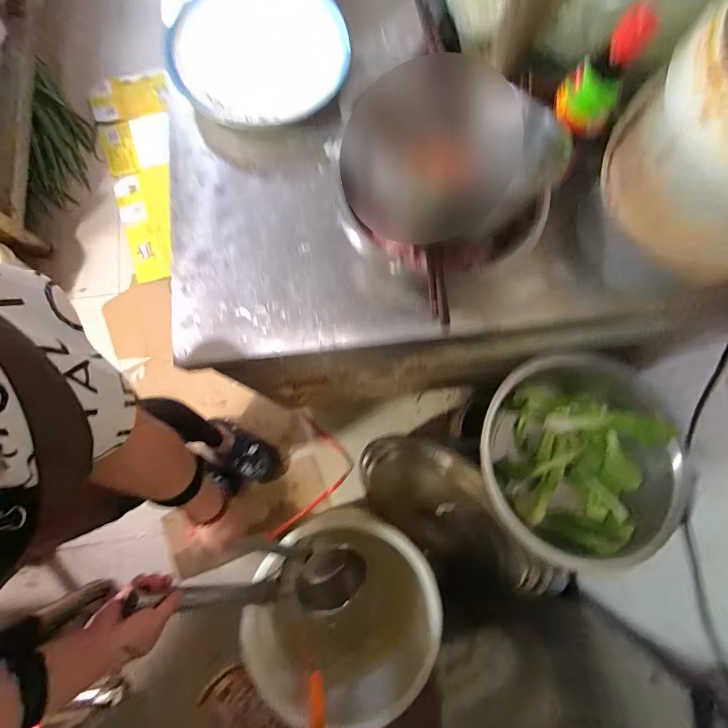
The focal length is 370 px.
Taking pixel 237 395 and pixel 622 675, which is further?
pixel 237 395

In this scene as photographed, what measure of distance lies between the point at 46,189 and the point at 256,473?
49.73 inches

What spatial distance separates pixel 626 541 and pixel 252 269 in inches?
28.36

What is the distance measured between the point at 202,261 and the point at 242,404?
823mm

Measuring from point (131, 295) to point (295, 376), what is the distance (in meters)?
0.976

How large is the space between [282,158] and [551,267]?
1.414 feet

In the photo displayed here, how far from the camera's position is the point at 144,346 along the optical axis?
4.074ft

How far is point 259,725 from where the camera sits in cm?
63.2

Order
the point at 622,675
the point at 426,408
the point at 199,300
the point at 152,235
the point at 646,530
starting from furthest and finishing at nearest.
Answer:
the point at 152,235 → the point at 426,408 → the point at 622,675 → the point at 646,530 → the point at 199,300

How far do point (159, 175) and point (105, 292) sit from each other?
0.481 metres

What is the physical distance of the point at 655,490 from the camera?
653 mm

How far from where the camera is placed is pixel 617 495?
68.6 centimetres

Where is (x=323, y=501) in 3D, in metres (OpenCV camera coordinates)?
(-0.122, 0.420, 1.140)

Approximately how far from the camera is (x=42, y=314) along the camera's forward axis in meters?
0.287

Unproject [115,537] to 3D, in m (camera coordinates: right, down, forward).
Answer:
(-0.728, 0.507, 1.094)

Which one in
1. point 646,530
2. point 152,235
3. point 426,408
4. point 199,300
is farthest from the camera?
point 152,235

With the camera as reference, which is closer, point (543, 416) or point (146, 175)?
point (543, 416)

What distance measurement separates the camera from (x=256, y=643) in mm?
820

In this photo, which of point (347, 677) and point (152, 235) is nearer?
point (347, 677)

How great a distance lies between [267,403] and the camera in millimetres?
1229

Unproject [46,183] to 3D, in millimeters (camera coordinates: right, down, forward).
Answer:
(-1130, -643, 1329)

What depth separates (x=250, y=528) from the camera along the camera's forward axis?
112.6 cm

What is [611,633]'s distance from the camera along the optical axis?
804mm
